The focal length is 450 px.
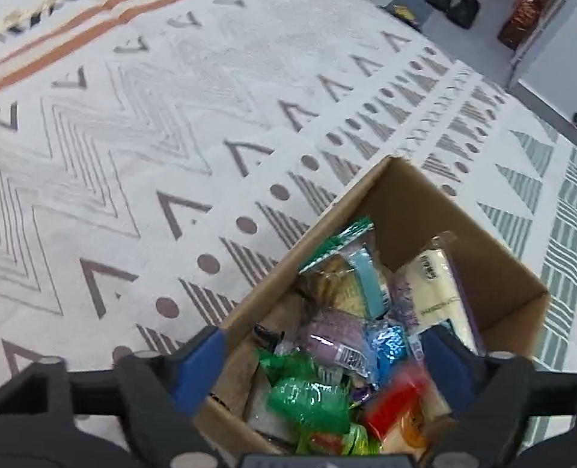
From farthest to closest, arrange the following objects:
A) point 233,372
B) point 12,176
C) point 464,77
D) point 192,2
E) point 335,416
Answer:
point 464,77, point 192,2, point 12,176, point 233,372, point 335,416

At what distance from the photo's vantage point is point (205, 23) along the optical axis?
474 millimetres

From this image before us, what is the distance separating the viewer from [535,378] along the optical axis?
83 millimetres

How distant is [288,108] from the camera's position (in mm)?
424

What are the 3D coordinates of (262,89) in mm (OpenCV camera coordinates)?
(-27, -145, 432)

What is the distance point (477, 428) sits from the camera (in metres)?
0.067

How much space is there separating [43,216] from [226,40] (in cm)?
28.5

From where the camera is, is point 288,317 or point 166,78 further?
point 166,78

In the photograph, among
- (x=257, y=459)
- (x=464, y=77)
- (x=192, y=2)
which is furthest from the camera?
(x=464, y=77)

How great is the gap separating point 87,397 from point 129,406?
0.055 ft

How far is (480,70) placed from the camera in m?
1.423

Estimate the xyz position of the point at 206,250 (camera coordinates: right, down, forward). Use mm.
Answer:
(-59, 12, 320)

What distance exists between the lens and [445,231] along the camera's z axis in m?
0.290

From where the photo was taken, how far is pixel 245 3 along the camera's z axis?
1.692 ft

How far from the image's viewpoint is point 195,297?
29.9 cm

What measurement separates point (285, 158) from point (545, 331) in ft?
0.957

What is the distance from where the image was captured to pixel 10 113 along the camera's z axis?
1.107 ft

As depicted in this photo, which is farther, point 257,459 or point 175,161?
point 175,161

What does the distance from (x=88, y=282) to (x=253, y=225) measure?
13.1 cm

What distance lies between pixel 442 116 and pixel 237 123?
25.3 centimetres

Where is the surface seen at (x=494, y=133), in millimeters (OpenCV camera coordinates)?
(255, -126, 507)

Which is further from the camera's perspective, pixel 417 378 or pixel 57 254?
pixel 57 254

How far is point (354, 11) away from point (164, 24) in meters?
0.272
